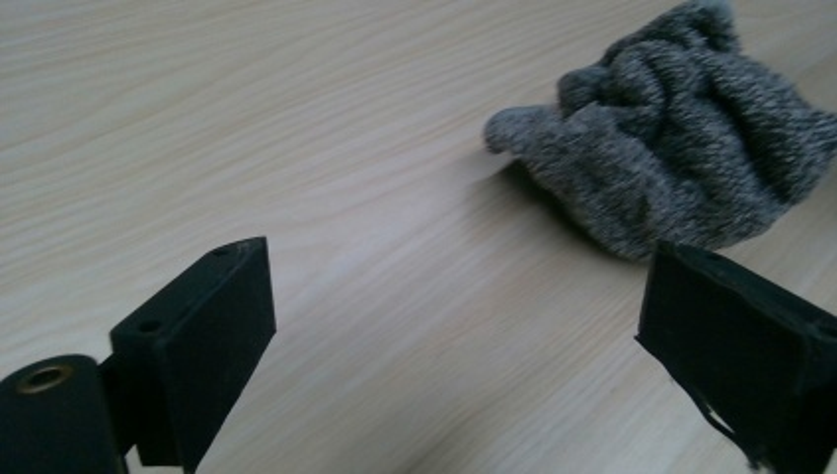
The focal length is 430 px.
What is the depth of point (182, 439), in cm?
6.5
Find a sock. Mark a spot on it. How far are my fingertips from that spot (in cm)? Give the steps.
Where the fingertips would meet: pixel (455, 265), depth ≈ 11.4 cm
Sock: pixel (674, 149), depth ≈ 15.7 cm
Forward = object depth - fingertip depth = 15.7 - 11.4 = 4.3 cm
Right of the fingertips ≈ 8.5 cm
Down from the fingertips ≈ -4.0 cm
Total distance = sqrt(forward^2 + right^2 + down^2) = sqrt(4.3^2 + 8.5^2 + (-4.0)^2) = 10.3 cm
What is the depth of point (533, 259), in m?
0.181
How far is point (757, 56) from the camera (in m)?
0.300
